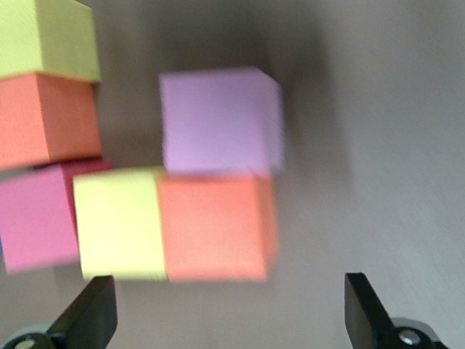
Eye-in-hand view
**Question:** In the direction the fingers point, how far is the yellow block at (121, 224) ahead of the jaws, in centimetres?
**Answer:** 7.8

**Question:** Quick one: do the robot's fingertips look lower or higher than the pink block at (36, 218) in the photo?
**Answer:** lower

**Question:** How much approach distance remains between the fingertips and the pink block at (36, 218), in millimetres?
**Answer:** 91

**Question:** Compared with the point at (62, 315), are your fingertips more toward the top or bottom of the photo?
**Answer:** top

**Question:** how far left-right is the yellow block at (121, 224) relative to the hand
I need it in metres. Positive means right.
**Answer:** -0.073

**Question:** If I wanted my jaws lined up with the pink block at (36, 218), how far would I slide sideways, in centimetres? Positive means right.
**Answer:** -13.3

